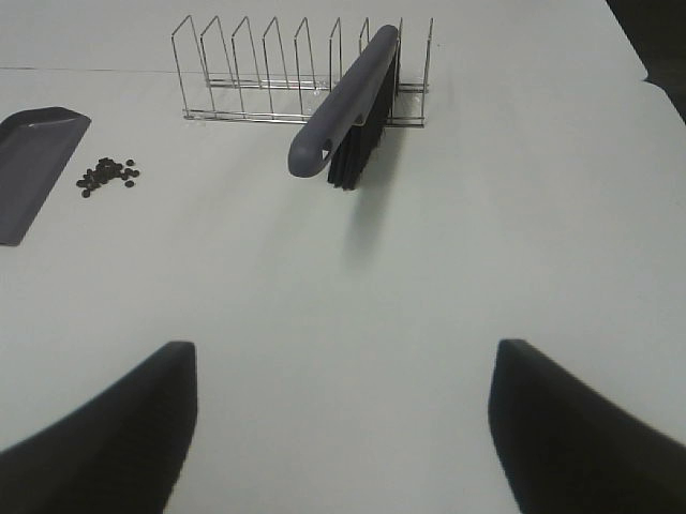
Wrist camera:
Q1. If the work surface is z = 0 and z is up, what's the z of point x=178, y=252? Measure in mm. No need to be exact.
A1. It's 0 mm up.

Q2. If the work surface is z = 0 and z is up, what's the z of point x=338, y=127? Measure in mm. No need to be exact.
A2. It's 119 mm up.

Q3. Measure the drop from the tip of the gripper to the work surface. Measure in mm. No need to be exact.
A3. The tips are 259 mm up.

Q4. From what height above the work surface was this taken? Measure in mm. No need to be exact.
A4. The camera is at 366 mm.

